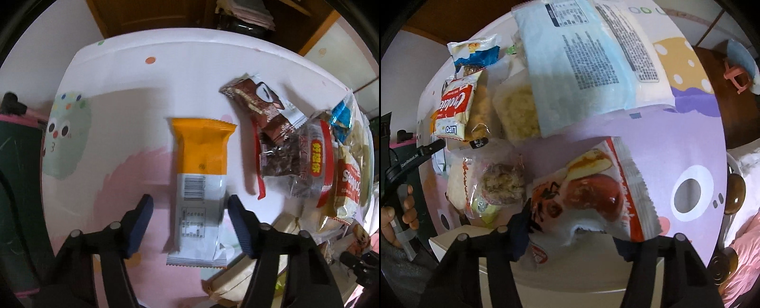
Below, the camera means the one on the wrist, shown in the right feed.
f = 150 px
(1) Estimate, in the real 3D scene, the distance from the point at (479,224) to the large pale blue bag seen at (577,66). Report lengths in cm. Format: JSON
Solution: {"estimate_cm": 25.1}
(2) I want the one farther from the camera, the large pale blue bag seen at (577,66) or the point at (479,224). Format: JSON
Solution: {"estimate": "point at (479,224)"}
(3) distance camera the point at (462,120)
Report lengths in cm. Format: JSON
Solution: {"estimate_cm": 10.5}
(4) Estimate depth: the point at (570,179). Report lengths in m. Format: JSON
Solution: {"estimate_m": 0.091}
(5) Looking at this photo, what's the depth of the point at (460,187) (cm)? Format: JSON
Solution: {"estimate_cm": 17.7}
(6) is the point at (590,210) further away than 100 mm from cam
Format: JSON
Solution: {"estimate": false}
